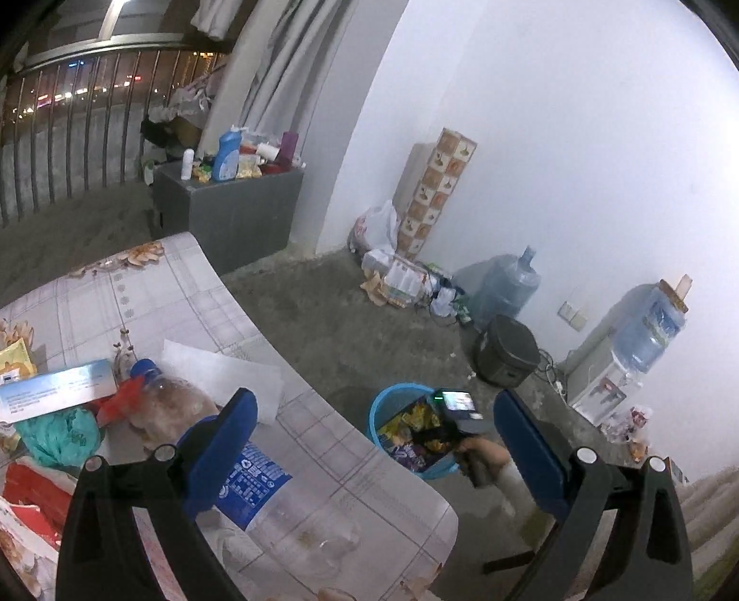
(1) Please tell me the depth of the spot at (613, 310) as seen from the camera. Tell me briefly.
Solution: About 114.2cm.
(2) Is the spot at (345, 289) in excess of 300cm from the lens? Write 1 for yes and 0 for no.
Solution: 0
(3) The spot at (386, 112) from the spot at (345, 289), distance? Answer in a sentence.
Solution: My estimate is 83.2cm.
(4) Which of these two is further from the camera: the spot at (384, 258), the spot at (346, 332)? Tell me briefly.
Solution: the spot at (384, 258)
